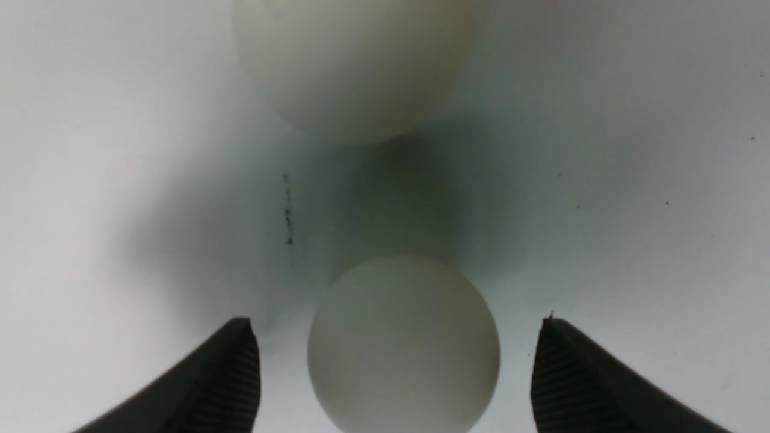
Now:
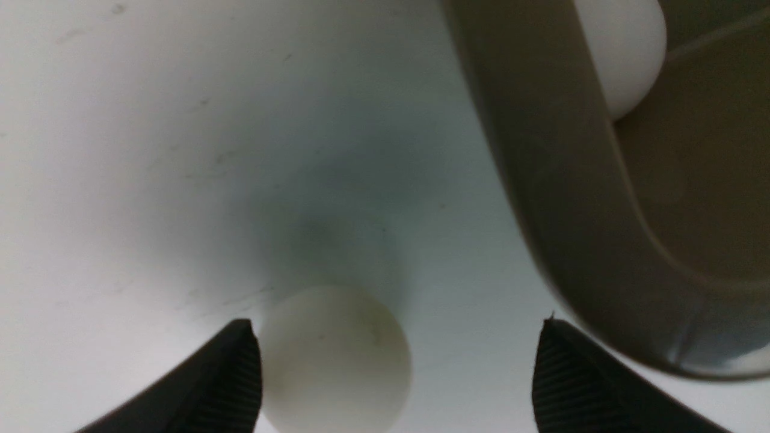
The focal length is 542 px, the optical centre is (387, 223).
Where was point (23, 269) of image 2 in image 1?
out of view
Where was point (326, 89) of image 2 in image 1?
out of view
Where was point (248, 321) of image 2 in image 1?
on the gripper
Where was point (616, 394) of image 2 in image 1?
on the gripper
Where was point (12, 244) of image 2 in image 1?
out of view
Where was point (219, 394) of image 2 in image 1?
on the gripper
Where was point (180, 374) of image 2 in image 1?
on the gripper
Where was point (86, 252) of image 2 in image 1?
out of view
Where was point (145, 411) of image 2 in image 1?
on the gripper
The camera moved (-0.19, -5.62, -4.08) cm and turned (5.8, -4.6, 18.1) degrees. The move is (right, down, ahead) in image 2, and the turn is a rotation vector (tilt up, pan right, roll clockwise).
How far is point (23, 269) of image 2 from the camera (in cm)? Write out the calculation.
In image 1: out of view, so can't triangulate
Depth by eye ≈ 14.1 cm
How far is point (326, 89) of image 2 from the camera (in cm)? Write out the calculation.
In image 1: out of view, so can't triangulate
Depth by eye ≈ 14.8 cm
